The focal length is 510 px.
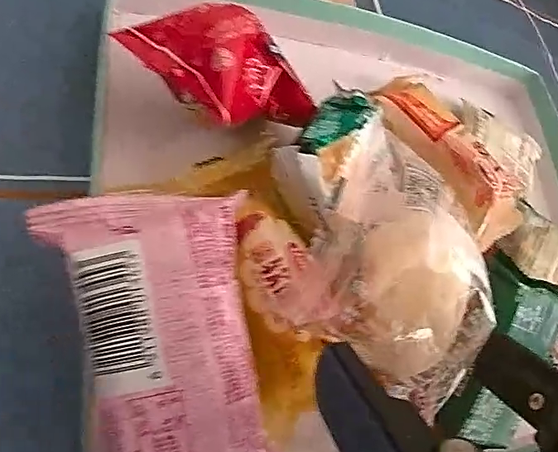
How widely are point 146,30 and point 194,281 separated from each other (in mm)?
114

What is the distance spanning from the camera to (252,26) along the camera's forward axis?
186mm

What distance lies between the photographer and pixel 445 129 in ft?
0.745

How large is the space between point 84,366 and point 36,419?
2.7 cm

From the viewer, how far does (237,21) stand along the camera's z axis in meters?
0.184

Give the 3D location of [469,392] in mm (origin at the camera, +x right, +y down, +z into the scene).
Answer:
(80, 65, 190)

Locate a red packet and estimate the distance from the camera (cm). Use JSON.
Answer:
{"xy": [214, 59], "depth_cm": 17.5}

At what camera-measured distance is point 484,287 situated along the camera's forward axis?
0.166m

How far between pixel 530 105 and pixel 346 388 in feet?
1.015

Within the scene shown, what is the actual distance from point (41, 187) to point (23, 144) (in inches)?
0.86

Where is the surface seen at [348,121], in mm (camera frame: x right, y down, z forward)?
(28, -40, 196)

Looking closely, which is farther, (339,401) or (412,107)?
(412,107)

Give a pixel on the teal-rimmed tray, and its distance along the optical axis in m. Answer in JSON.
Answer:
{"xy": [310, 7], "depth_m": 0.253}

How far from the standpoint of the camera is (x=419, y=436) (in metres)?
0.084

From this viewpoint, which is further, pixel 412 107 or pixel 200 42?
pixel 412 107

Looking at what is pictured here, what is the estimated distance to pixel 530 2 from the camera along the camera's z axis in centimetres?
44.0

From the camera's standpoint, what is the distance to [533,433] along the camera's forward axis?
24.6 centimetres

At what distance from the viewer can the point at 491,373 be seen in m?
0.161

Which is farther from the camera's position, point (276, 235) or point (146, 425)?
point (276, 235)

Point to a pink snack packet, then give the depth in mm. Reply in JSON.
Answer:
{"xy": [170, 356], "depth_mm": 122}
